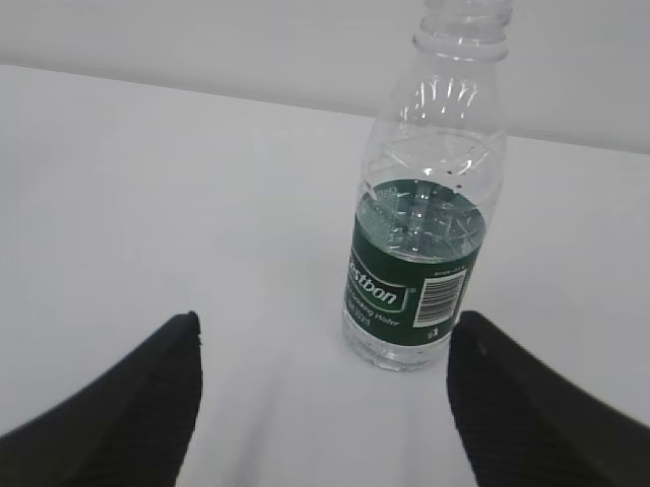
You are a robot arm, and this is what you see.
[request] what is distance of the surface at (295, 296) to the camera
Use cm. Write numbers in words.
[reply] twenty-nine centimetres
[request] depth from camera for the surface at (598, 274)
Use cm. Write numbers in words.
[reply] thirty-two centimetres
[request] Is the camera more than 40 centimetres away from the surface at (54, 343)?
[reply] no
